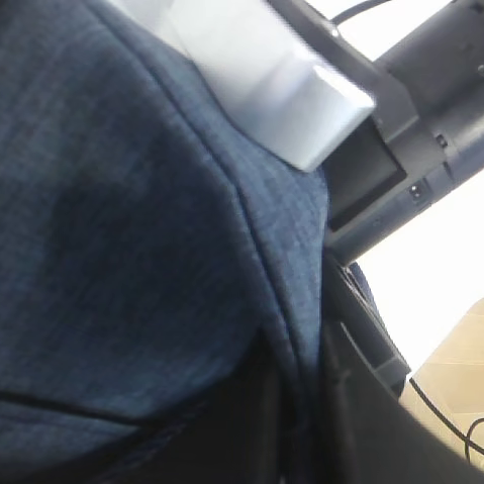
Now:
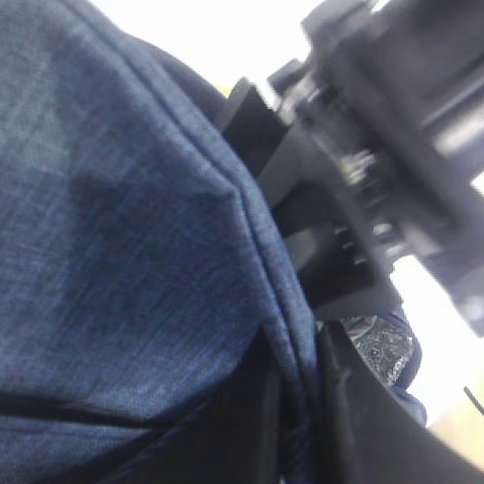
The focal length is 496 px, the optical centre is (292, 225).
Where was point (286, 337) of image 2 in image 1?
moved
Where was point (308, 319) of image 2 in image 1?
moved
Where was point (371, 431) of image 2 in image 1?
on the gripper
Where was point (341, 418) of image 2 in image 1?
on the gripper
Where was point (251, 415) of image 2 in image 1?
on the gripper
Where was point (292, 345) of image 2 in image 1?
moved
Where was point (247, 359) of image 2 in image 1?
on the gripper
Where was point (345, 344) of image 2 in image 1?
on the gripper
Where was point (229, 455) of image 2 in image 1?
on the gripper
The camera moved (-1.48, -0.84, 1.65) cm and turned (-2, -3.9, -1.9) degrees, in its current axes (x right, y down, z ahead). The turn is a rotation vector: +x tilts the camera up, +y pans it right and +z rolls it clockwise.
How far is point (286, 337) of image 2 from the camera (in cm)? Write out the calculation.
In image 1: it moved, so can't triangulate
Depth by eye ≈ 9.4 cm
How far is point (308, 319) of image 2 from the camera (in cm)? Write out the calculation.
In image 1: it moved, so can't triangulate
Depth by eye ≈ 9.7 cm
